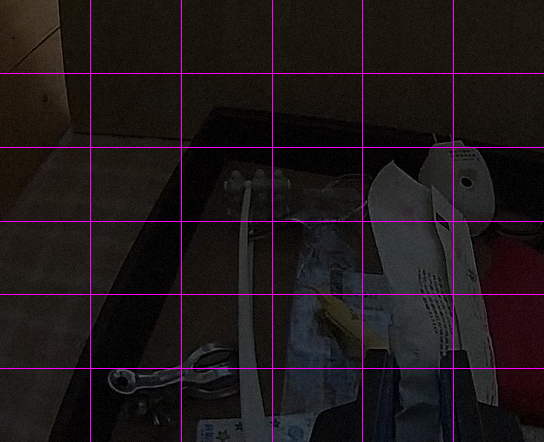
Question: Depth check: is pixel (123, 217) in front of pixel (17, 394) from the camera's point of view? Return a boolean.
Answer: false

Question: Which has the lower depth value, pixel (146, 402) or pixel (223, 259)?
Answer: pixel (146, 402)

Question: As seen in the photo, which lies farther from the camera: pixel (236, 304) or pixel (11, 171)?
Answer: pixel (11, 171)

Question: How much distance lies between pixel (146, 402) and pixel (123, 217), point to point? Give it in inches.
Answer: roughly 6.7 inches

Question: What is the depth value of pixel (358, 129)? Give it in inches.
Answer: roughly 15.6 inches

